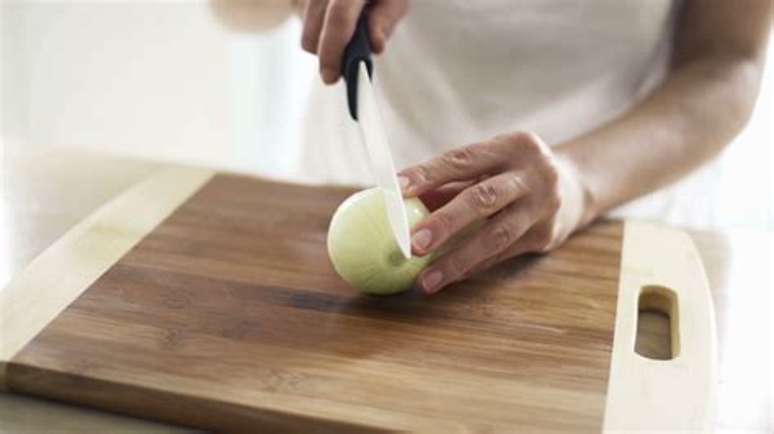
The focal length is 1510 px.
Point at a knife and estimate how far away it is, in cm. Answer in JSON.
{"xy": [374, 131], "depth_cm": 109.3}
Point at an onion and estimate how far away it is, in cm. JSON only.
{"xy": [373, 243], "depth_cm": 107.6}
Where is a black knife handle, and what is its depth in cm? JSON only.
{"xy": [353, 62], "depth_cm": 114.0}
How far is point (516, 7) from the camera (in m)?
1.350
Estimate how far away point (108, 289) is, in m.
1.095
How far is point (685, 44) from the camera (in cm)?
132.0
